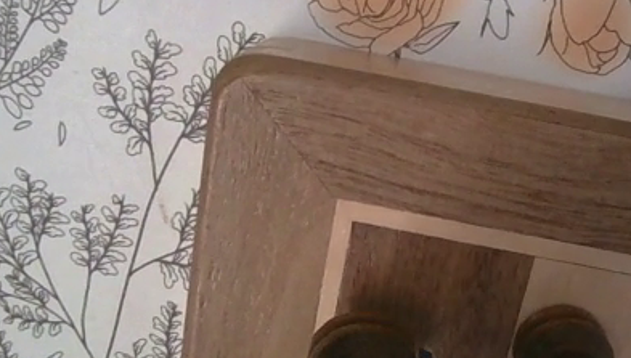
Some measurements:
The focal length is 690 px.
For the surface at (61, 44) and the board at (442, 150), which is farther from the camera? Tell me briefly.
The surface at (61, 44) is the more distant one.
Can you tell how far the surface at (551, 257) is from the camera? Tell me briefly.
About 10.9 centimetres.
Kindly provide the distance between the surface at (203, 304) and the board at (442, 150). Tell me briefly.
I'd say 4.9 centimetres.
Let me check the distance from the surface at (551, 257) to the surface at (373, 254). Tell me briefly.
2.9 centimetres
